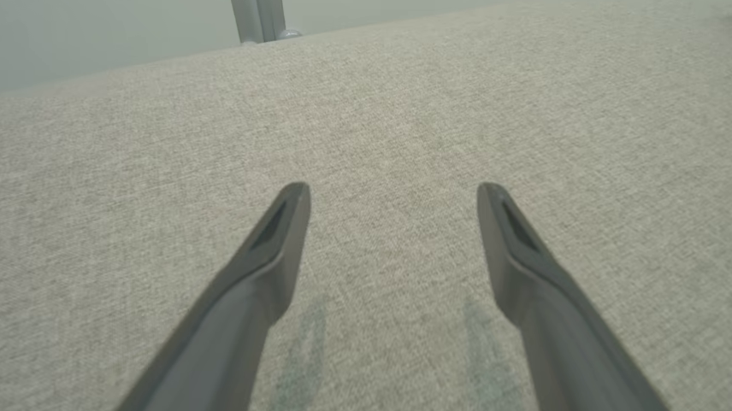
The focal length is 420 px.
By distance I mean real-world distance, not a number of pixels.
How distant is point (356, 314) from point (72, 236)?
10.7cm

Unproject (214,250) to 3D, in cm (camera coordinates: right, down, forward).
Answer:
(-5.2, 1.5, 14.6)

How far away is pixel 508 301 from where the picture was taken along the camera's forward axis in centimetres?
8.5

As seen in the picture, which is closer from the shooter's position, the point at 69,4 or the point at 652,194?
the point at 652,194

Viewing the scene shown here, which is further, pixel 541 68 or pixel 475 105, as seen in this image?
pixel 541 68

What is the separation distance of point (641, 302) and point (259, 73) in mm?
223

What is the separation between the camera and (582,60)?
9.86 inches

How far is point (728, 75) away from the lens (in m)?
0.240

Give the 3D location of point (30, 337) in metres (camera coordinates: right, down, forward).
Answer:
(-0.098, 0.039, 0.125)

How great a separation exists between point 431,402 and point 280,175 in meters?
0.102

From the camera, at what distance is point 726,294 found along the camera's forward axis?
13.2 cm

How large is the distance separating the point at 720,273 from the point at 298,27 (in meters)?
0.607

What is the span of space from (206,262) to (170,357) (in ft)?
0.264

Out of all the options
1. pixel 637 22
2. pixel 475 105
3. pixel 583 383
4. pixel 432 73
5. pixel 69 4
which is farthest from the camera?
pixel 69 4

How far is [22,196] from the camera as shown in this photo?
16.8cm

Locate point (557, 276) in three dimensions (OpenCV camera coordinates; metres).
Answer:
(0.035, 0.013, 0.075)

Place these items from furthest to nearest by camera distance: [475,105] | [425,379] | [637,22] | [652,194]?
[637,22]
[475,105]
[652,194]
[425,379]

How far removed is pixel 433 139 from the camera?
189 mm

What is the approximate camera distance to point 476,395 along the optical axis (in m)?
0.112

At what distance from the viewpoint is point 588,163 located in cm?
17.7

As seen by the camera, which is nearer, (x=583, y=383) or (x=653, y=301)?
(x=583, y=383)

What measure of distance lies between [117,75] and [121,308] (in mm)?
197

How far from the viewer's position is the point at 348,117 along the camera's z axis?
205mm
